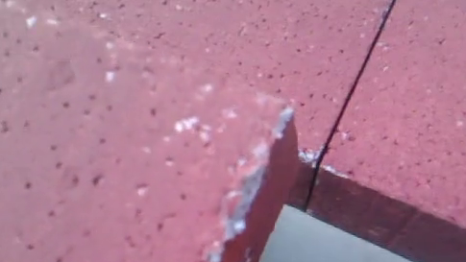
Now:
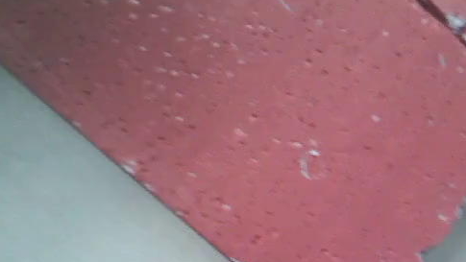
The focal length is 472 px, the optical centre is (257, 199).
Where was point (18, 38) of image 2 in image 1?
out of view
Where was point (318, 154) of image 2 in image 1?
out of view
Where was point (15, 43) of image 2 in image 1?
out of view
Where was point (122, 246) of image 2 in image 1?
out of view
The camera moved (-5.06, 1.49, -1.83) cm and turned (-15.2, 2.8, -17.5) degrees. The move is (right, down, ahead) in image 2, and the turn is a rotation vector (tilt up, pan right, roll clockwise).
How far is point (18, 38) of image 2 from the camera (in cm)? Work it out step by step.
In image 1: out of view, so can't triangulate
Depth: about 16.0 cm
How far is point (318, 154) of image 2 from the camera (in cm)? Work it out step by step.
In image 1: out of view, so can't triangulate
Depth: about 17.1 cm
